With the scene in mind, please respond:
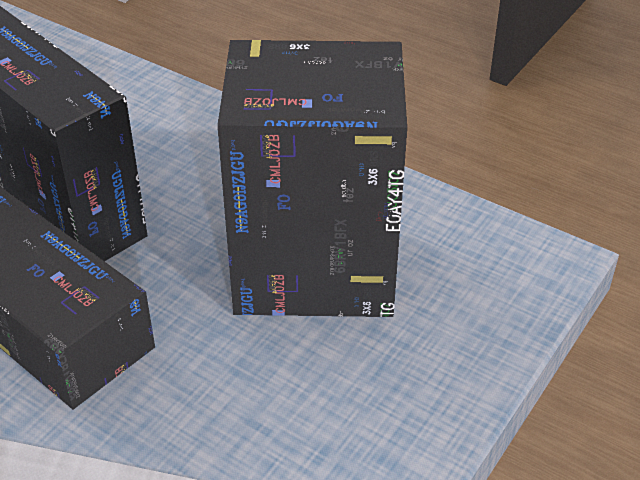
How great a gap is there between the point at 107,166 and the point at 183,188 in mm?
78

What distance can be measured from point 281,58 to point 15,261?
14.7cm

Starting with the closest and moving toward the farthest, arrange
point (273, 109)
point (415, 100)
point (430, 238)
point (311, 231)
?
point (273, 109) < point (311, 231) < point (430, 238) < point (415, 100)

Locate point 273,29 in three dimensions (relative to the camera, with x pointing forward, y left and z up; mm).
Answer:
(2001, 89, 405)

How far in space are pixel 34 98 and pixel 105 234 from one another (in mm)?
76

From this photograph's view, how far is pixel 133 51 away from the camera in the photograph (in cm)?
194.6

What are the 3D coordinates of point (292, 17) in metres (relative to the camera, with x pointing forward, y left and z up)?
(2.032, 0.054, 0.434)

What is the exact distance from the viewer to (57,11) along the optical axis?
204.8cm

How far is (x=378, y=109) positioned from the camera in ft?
1.369

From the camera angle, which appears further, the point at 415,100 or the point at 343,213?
the point at 415,100

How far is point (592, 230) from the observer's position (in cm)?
159.2

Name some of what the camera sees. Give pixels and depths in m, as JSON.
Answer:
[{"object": "box", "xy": [313, 175], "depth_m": 0.428}]

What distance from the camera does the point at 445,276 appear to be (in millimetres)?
507

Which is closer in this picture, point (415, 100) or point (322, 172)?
point (322, 172)

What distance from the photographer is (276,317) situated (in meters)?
0.487

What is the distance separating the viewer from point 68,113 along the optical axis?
45.6cm

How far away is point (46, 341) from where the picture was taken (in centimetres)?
42.6

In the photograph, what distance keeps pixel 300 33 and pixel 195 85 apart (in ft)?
4.600
